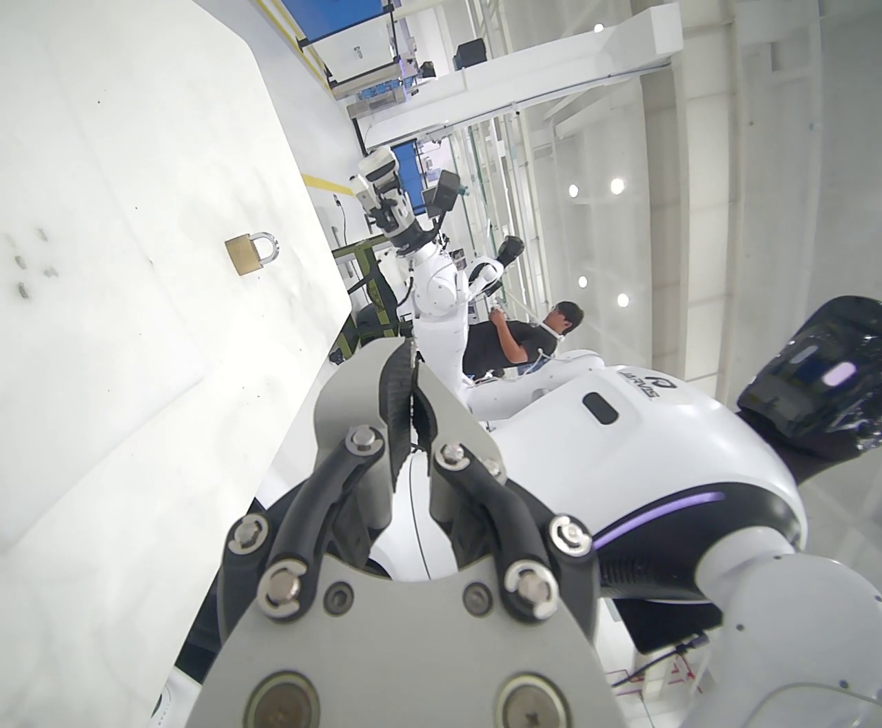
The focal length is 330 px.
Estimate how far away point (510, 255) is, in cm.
272.2
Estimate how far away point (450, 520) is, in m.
0.09
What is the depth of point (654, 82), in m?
3.13
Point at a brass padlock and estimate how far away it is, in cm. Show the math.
Pixel: (246, 258)
Edges: (248, 234), (261, 267)
Span in pixels = sqrt((261 - 248)^2 + (267 - 234)^2) = 35 px
Actual span: about 4.3 cm
Distance = focal length * actual span / span in pixels = 330 * 4.3 / 35 = 40.5 cm
